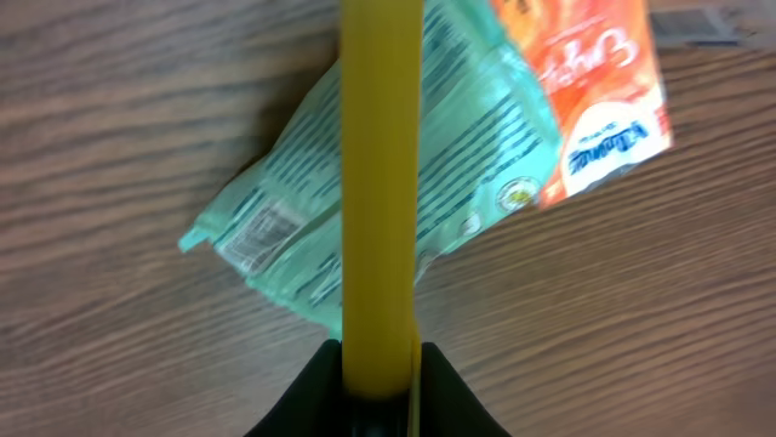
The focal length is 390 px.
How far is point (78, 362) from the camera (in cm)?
15.9
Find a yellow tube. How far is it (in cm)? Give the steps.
Position in the image: (381, 22)
Endpoints: (343, 199), (415, 199)
Apparent size = 415 - 343 = 72 px
True size ≈ 1.2 cm
Depth = focal length * true size / apparent size = 390 * 1.2 / 72 = 6.5 cm
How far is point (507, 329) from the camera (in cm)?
19.3
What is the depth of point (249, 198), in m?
0.13
